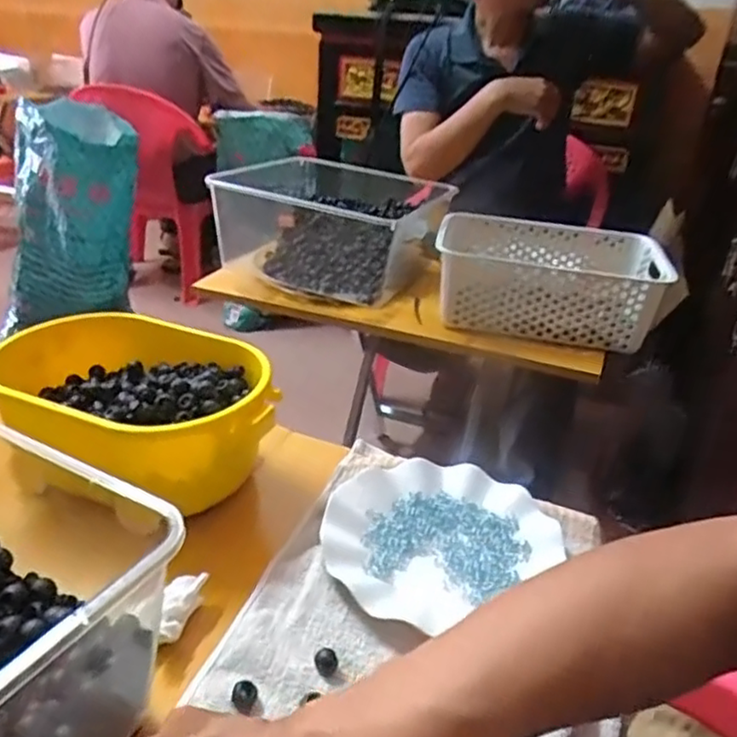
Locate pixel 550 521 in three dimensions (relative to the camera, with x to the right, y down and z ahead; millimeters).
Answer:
(150, 125, 550)

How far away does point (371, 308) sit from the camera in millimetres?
973

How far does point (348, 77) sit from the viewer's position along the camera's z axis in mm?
1831

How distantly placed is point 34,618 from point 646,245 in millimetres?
899

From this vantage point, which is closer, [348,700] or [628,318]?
[348,700]

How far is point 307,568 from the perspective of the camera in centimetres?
49.4

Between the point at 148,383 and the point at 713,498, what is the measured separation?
3.971 ft

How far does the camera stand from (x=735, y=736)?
45.0 cm

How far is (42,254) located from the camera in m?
1.58

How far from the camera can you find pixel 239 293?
990mm

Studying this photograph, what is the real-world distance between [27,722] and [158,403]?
0.25m

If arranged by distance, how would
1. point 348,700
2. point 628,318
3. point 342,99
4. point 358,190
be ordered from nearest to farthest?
point 348,700, point 628,318, point 358,190, point 342,99

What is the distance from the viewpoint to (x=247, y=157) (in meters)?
1.92

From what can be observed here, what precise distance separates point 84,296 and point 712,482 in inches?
57.56

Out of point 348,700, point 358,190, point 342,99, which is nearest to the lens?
point 348,700

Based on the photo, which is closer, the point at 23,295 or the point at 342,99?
the point at 23,295

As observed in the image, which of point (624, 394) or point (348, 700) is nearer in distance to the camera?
point (348, 700)

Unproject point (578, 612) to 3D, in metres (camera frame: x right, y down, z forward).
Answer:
(0.099, 0.115, 0.317)

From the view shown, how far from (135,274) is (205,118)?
629mm

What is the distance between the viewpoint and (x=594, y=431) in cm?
133.3

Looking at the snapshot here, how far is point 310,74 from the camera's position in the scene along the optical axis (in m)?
2.60

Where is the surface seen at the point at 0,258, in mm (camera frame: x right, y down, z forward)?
(-1105, -330, 2013)

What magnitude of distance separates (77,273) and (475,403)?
0.98m
